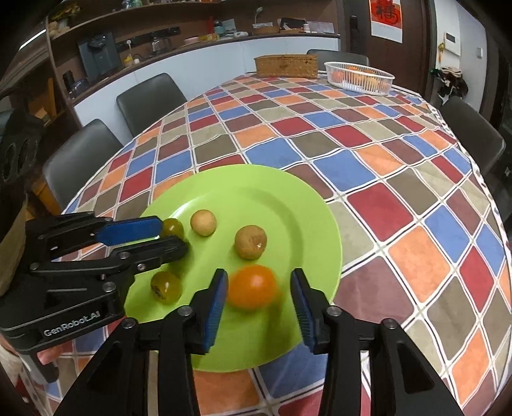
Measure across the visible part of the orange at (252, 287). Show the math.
True size ≈ 3.4 cm
Edges: (251, 310), (255, 264)
Size in pixels = sqrt((255 - 251)^2 + (310 - 264)^2) = 46 px
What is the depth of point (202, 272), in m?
0.173
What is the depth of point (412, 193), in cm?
20.2
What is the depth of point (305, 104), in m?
0.407
